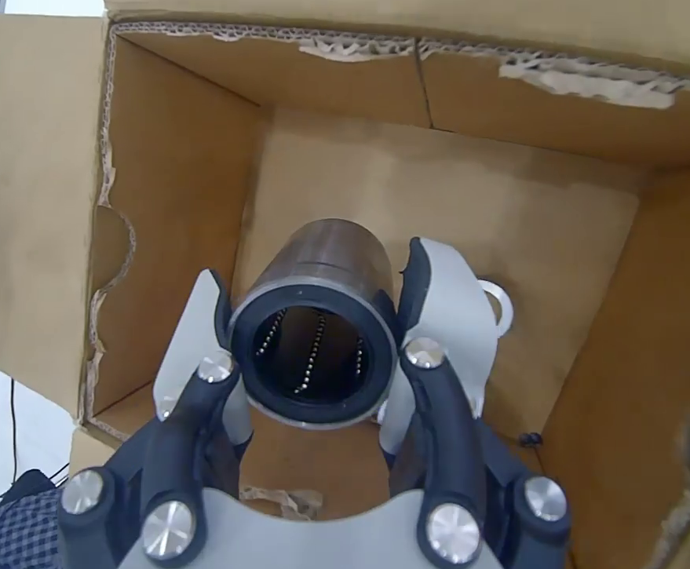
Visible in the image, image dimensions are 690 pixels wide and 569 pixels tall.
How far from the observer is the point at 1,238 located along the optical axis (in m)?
0.209

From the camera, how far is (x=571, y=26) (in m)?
0.110

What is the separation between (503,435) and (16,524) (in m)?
0.838

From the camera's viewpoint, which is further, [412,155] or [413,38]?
[412,155]

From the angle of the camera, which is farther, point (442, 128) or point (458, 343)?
point (442, 128)

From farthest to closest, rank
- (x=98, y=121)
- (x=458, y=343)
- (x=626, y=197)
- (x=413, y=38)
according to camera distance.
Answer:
1. (x=626, y=197)
2. (x=98, y=121)
3. (x=413, y=38)
4. (x=458, y=343)

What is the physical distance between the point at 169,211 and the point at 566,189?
0.269 meters

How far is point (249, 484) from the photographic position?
0.670 ft

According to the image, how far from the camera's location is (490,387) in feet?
0.991

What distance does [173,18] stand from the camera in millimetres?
154

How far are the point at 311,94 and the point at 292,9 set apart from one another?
0.100m

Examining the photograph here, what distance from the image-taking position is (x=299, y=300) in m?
0.102

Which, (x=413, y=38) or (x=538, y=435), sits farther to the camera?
(x=538, y=435)

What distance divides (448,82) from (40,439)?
165.7 centimetres

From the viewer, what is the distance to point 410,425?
0.291 ft

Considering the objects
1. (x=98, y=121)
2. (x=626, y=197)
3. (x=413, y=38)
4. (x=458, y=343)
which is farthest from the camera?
(x=626, y=197)

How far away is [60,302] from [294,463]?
168 mm

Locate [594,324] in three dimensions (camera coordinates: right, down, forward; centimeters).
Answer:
(17.6, 2.8, 26.6)

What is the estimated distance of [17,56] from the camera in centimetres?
18.0

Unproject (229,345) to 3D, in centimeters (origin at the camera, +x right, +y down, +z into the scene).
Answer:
(-3.3, 1.7, 10.3)

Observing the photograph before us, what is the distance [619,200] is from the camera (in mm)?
250

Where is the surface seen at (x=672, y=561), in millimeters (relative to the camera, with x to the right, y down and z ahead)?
(131, 111, 143)

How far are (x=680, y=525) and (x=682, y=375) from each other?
0.205ft
